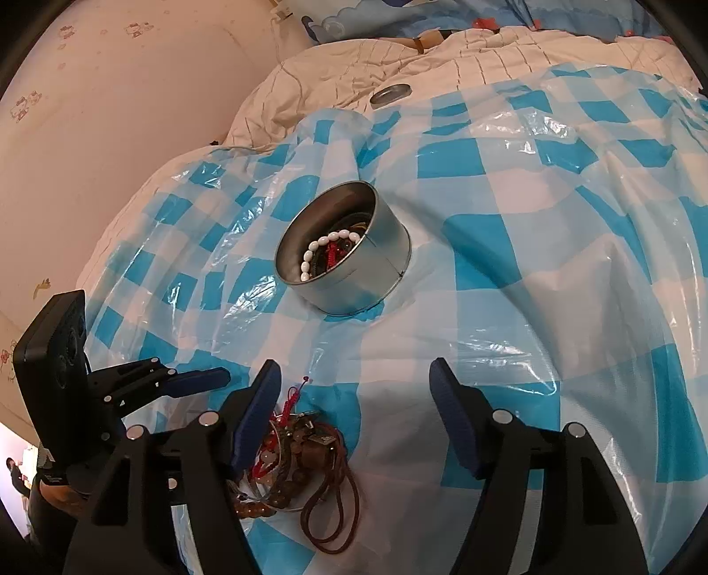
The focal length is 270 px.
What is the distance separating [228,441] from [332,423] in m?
0.096

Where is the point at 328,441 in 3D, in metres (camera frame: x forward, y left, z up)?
(0.139, 0.015, -0.083)

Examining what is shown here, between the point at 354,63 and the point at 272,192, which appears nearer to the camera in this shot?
the point at 272,192

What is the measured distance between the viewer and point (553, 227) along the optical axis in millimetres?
116

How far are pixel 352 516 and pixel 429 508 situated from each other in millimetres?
40

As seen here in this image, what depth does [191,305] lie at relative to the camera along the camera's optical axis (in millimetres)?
319

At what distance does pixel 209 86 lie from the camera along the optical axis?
648 mm

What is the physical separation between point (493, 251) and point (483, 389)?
0.073m

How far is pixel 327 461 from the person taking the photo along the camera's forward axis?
0.437ft

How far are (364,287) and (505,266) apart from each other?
0.302 feet

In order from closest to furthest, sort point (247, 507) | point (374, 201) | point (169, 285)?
1. point (247, 507)
2. point (374, 201)
3. point (169, 285)

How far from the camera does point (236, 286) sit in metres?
0.260

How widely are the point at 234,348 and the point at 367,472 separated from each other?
0.172 m

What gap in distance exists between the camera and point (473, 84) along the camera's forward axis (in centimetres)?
36.4

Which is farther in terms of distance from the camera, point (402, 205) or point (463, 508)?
point (402, 205)

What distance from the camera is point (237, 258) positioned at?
10.87 inches

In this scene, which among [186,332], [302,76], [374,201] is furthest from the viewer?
[302,76]

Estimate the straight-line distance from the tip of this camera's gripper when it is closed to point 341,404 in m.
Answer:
0.041

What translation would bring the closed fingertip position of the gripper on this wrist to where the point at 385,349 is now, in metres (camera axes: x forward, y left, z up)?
(0.026, -0.016, 0.006)

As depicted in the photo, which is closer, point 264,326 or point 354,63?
point 264,326

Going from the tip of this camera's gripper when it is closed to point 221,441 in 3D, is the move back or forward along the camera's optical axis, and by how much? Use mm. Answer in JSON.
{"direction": "back", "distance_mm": 63}

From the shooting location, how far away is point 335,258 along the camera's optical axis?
233 mm

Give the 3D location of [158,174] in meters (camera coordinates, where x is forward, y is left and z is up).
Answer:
(0.430, 0.428, 0.266)

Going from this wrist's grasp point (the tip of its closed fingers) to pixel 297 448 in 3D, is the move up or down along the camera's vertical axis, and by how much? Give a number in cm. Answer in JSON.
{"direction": "down", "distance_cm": 5.3}

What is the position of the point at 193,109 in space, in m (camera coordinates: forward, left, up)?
(0.633, 0.548, 0.635)

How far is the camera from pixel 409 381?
139 mm

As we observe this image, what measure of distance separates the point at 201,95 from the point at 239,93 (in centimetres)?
15.6
